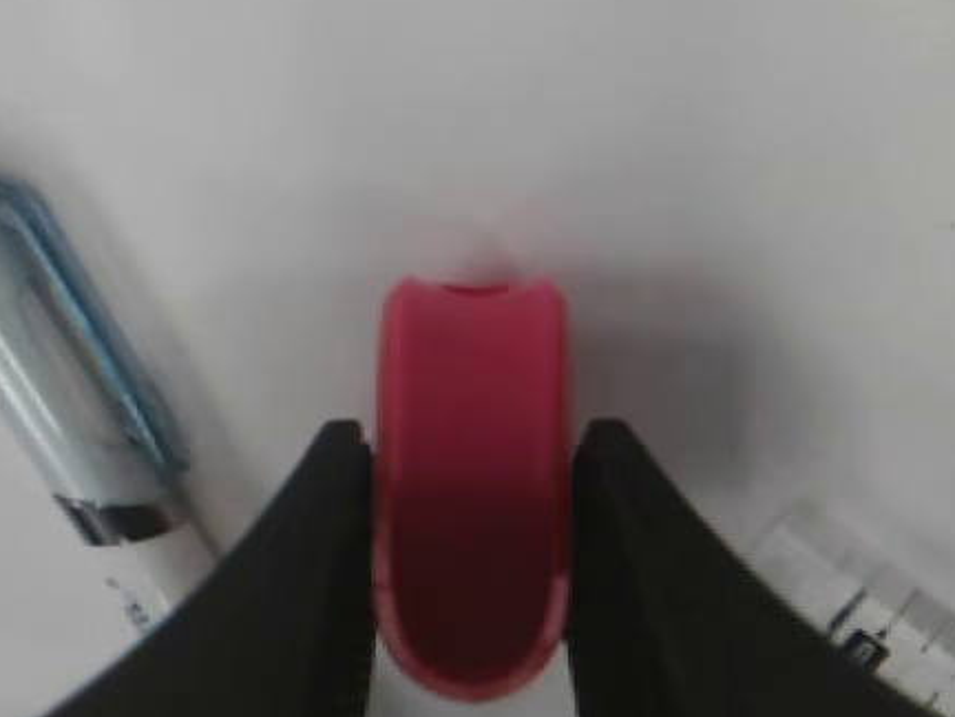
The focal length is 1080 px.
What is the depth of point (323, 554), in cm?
8.9
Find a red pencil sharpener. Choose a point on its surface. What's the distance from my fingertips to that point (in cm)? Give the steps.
Where the fingertips would meet: at (467, 453), depth ≈ 12.1 cm
Red pencil sharpener: at (469, 479), depth ≈ 10.4 cm
Ahead = object depth − fingertip depth = 10.4 − 12.1 = -1.7 cm
Right of the fingertips ≈ 0.0 cm
Down from the fingertips ≈ -0.1 cm
Total distance = √(ahead² + right² + down²) = √((-1.7)² + 0.0² + (-0.1)²) = 1.7 cm
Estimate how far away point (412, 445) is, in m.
0.10
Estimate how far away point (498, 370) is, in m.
0.11
